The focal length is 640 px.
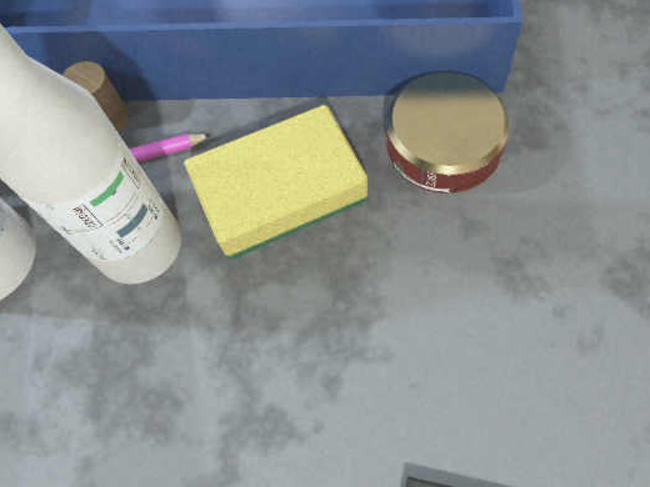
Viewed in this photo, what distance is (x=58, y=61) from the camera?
47.0 cm

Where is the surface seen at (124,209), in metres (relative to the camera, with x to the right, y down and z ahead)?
(-0.112, -0.019, 0.371)

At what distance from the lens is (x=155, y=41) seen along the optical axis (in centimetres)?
44.7

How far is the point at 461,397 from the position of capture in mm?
394

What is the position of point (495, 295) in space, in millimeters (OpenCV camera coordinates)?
(113, 34, 419)

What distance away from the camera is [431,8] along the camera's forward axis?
521 millimetres

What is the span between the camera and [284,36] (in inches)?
17.24

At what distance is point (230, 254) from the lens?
0.44 metres

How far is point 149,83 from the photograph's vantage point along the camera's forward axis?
1.602 ft

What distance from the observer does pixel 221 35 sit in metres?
0.44
